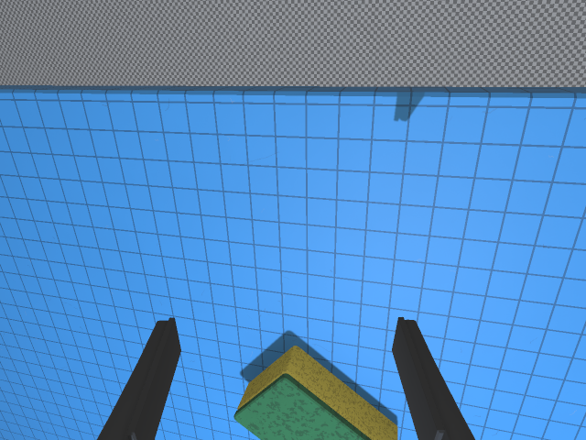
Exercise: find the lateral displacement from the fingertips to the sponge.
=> My estimate is 13 mm to the right.
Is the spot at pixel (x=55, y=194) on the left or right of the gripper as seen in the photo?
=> Confirmed: left.
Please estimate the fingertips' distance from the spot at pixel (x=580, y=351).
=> About 201 mm straight-line.
